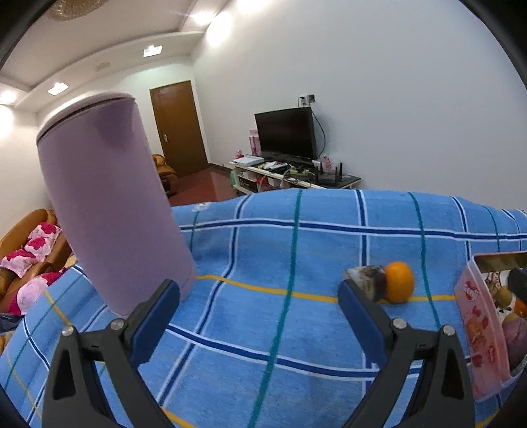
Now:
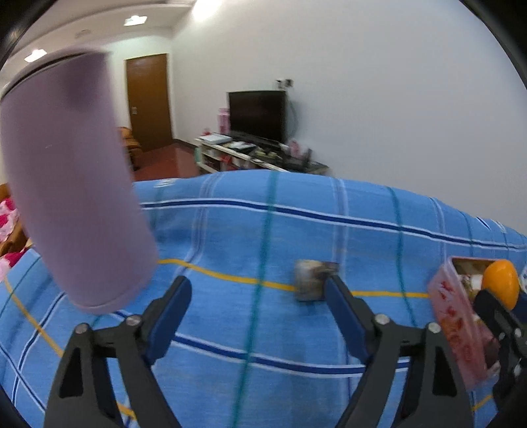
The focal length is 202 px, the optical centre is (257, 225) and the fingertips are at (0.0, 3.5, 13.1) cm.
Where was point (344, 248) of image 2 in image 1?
[368, 256]
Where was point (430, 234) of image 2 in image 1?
[454, 234]
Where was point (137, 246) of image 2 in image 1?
[176, 262]
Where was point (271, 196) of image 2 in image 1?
[296, 212]
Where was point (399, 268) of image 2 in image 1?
[423, 272]
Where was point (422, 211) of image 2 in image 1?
[444, 212]
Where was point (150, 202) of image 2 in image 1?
[186, 225]
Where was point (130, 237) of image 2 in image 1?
[169, 255]
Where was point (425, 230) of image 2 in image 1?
[448, 231]
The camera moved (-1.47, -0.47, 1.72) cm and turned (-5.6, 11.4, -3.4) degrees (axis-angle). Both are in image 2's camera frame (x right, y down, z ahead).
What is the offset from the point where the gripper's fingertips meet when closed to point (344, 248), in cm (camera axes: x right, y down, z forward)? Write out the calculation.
Match in image 1: (368, 256)
Lens distortion: too large to triangulate
Depth by eye ~ 19.8 cm
Right of the camera ~ 9.1 cm
Down from the camera ~ 2.4 cm
Offset = (right, down, depth) - fingertips = (9.1, 2.4, 19.8) - (0.0, 3.5, 13.1) = (9.1, -1.1, 6.7) cm
If I closed now, would that point be between the fingertips? no
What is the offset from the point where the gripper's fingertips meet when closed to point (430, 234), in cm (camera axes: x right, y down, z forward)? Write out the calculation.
Match in image 1: (454, 234)
Lens distortion: too large to triangulate
Depth by eye ~ 18.7 cm
Right of the camera ~ 22.1 cm
Down from the camera ~ 1.2 cm
Offset = (right, down, depth) - fingertips = (22.1, 1.2, 18.7) - (0.0, 3.5, 13.1) = (22.1, -2.3, 5.6) cm
If I closed now, would that point be between the fingertips? no
